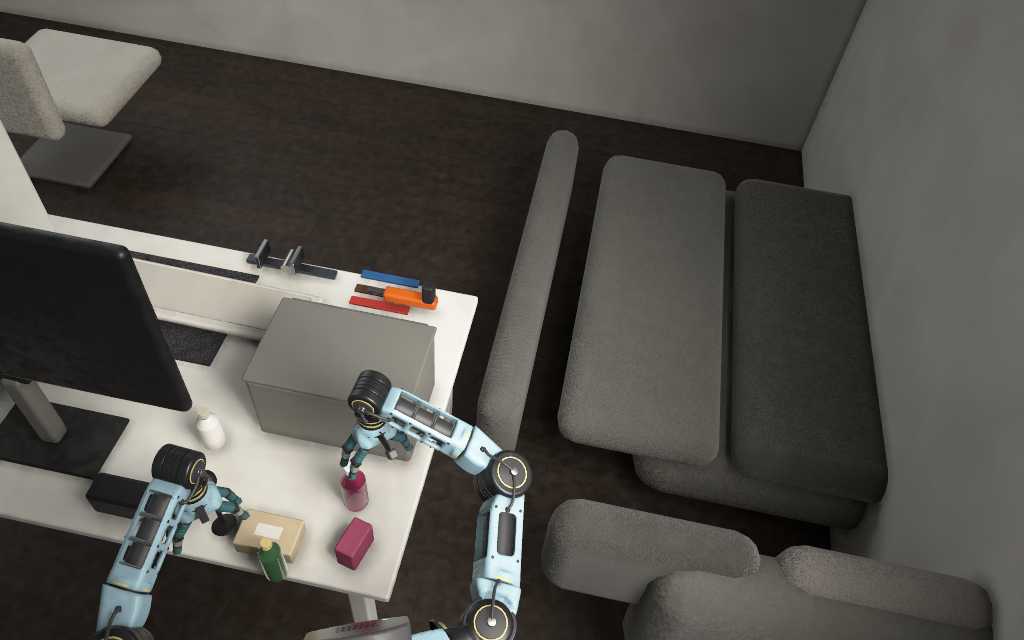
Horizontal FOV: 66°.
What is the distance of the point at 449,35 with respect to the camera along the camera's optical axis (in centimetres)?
411.0

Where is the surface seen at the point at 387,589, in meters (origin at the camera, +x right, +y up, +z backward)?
(-0.284, -0.615, -1.817)

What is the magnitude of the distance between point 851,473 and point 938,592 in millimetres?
678

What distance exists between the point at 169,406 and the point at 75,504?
0.418m

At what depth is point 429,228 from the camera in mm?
3647

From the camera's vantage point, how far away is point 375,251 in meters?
3.529

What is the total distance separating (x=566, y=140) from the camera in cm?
336.5

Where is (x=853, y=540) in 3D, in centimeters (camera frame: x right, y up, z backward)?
(111.1, -71.7, -258.9)

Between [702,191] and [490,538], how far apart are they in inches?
85.05

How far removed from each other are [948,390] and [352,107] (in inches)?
124.23

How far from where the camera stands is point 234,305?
2274 millimetres

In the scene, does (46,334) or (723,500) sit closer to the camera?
(46,334)

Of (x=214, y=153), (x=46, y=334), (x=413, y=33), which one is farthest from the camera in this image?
(x=413, y=33)

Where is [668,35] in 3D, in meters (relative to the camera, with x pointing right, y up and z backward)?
(0.764, 1.389, -3.884)

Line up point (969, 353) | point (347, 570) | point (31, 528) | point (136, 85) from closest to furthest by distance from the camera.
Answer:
point (347, 570)
point (969, 353)
point (31, 528)
point (136, 85)

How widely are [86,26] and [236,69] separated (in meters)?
0.966

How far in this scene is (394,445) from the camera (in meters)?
1.972

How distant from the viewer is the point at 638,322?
2747 mm

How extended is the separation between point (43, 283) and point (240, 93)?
3.006 meters

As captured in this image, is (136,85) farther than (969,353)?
Yes

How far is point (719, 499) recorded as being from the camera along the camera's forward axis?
2622mm

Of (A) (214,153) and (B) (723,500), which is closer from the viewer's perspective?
(B) (723,500)

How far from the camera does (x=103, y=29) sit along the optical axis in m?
4.494
